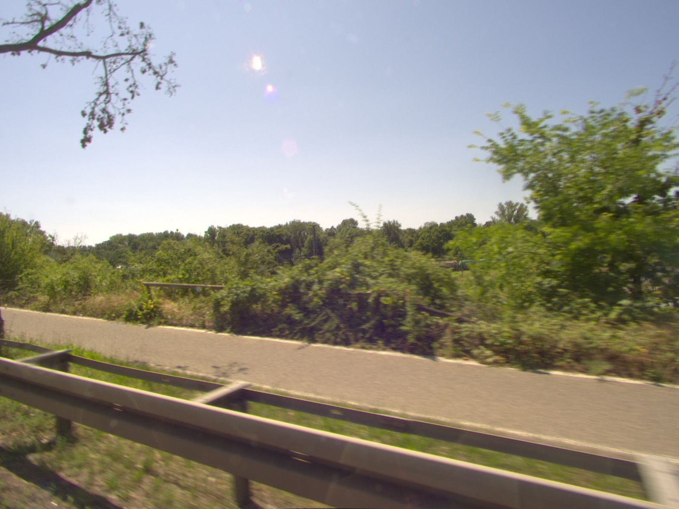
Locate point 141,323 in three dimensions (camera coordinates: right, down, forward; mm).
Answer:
(-4028, 1357, 8319)

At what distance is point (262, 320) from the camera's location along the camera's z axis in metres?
7.25

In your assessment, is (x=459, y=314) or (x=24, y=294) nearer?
(x=459, y=314)

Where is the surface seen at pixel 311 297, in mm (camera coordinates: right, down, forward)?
(-456, 663, 6703)

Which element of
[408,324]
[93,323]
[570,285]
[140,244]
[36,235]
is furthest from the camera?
[36,235]

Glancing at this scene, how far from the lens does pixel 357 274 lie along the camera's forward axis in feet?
22.0

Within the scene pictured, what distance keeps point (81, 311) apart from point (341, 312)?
7.25 m

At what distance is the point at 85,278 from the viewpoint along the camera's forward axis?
10.6 meters

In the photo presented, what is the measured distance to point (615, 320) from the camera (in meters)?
5.29

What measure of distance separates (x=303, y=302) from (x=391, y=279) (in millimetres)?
1448

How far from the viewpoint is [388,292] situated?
19.6 feet

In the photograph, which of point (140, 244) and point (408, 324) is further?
point (140, 244)

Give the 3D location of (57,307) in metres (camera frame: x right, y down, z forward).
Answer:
(-7.23, 1.30, 10.42)

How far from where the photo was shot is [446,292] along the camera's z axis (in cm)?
725

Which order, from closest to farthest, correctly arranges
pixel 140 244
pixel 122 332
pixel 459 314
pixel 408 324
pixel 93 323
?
pixel 408 324 < pixel 459 314 < pixel 122 332 < pixel 93 323 < pixel 140 244

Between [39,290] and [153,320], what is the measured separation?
650 centimetres

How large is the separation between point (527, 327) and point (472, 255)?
8.06 ft

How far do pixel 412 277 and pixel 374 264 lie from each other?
87 centimetres

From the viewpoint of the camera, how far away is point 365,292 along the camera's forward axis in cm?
623

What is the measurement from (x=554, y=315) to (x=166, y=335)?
241 inches

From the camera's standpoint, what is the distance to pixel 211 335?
7035 millimetres

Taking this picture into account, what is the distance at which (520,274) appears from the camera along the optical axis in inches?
292

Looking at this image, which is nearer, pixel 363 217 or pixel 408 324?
pixel 408 324
